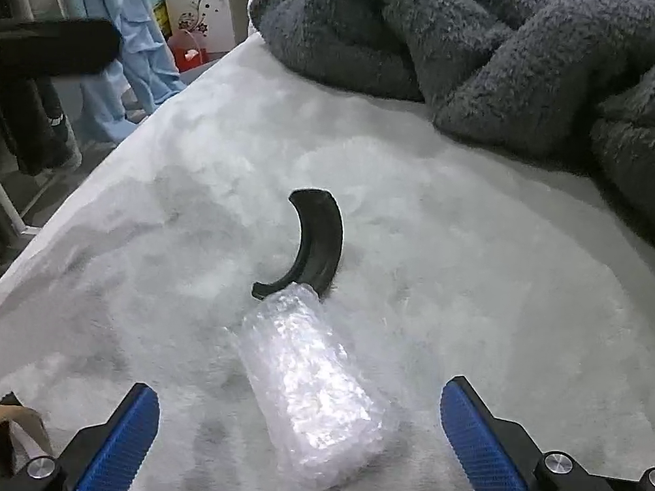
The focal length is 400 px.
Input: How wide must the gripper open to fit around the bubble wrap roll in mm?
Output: 33 mm
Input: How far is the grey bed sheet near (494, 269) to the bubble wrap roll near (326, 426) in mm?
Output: 114 mm
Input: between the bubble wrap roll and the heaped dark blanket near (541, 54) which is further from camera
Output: the heaped dark blanket
